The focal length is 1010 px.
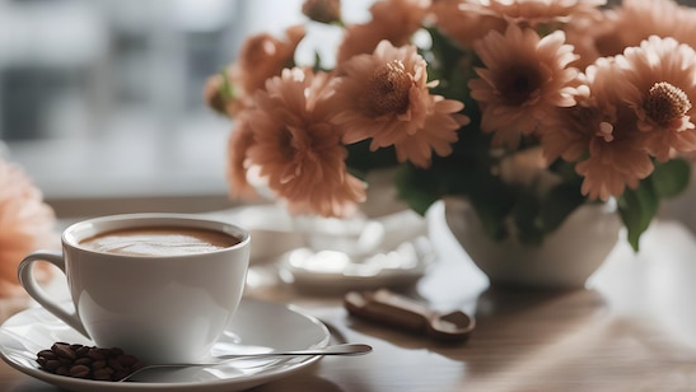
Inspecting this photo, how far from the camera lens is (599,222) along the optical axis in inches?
35.5

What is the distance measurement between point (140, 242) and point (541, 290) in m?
0.40

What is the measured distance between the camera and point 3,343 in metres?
0.70

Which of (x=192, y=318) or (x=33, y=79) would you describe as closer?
(x=192, y=318)

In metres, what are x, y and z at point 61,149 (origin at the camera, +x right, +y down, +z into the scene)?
(-0.89, -0.14, 3.11)

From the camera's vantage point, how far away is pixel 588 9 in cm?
83

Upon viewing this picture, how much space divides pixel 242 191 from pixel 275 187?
123mm

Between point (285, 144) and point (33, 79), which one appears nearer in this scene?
point (285, 144)

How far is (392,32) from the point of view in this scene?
2.98ft

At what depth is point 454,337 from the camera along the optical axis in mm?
799

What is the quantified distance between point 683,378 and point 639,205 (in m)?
0.19

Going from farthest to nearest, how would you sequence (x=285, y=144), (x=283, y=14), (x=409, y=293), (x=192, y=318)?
(x=283, y=14) > (x=409, y=293) > (x=285, y=144) > (x=192, y=318)

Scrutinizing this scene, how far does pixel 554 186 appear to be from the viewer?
0.89m

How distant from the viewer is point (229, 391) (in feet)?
2.11

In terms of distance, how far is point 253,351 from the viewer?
742 millimetres

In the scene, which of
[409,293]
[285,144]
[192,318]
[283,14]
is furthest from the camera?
[283,14]

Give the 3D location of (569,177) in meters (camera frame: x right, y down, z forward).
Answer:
(0.20, -0.02, 0.89)

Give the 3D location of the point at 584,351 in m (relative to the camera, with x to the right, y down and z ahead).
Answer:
(0.19, 0.12, 0.79)

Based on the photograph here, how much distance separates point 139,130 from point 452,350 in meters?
2.48

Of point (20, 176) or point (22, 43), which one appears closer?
point (20, 176)

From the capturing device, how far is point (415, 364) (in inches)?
29.5

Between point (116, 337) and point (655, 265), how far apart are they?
2.05ft

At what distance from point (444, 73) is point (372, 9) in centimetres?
9
